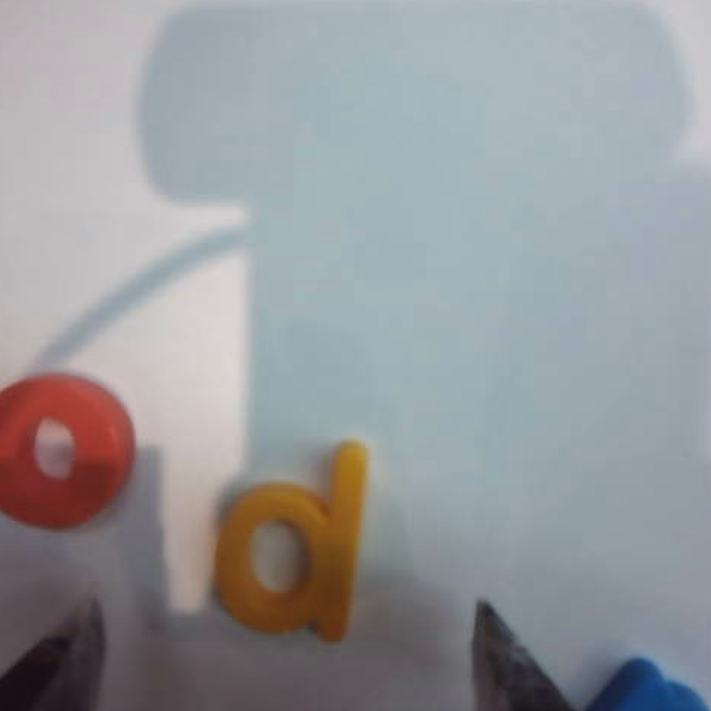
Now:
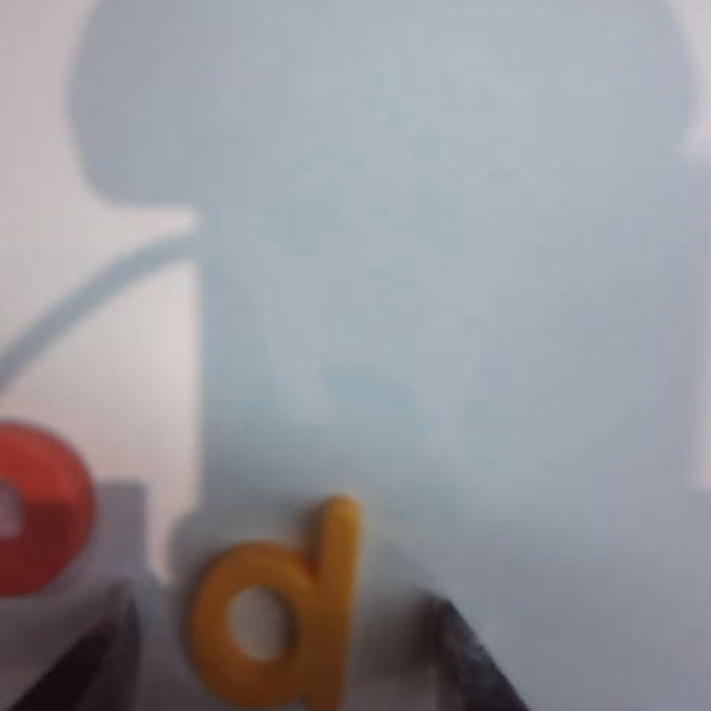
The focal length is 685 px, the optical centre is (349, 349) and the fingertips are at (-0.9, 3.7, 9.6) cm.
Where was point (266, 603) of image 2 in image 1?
[283, 533]
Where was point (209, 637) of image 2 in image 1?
[232, 567]
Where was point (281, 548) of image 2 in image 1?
[298, 487]
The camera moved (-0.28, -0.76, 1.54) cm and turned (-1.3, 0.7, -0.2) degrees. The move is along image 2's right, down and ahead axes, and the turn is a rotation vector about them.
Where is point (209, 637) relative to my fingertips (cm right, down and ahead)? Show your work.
Same point in image 1: (232, 567)
Lens distortion: small
Corrected for the turn = (232, 567) rotated by (1.3, -0.7, 0.2) degrees = (223, 550)
Parallax in y = 550 - 637 = -87 px
Pixels from centre = 550 - 349 = 201 px
Depth = (focal length * move down - pixels from centre * move ahead) / parallax = (685 * (-0.76) - 201 * 1.54) / (-87) = (-520.6 - 309.54) / (-87) = -830.14 / (-87) = 9.5 cm
Right of the camera = (x - centre x) * depth / focal length = (209 - 349) * 9.5 / 685 = -1.9 cm
Down from the camera = (y - centre y) * depth / focal length = (637 - 349) * 9.5 / 685 = 4.0 cm
From the fingertips = (right, down, depth) - fingertips = (-1.9, 4.0, 9.5) - (-0.9, 3.7, 9.6) = (-1.0, 0.3, -0.1) cm
Between the fingers? yes
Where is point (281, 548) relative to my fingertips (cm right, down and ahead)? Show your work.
Same point in image 1: (298, 487)
Lens distortion: small
Corrected for the turn = (298, 487) rotated by (1.3, -0.7, 0.2) degrees = (289, 471)
Parallax in y = 471 - 548 = -77 px
Pixels from centre = 471 - 349 = 122 px
Depth = (focal length * move down - pixels from centre * move ahead) / parallax = (685 * (-0.76) - 122 * 1.54) / (-77) = (-520.6 - 187.88) / (-77) = -708.48 / (-77) = 9.2 cm
Right of the camera = (x - centre x) * depth / focal length = (281 - 349) * 9.2 / 685 = -0.9 cm
Down from the camera = (y - centre y) * depth / focal length = (548 - 349) * 9.2 / 685 = 2.7 cm
From the fingertips = (right, down, depth) - fingertips = (-0.9, 2.7, 9.2) - (-0.9, 3.7, 9.6) = (0.0, -1.0, -0.4) cm
Between the fingers? maybe
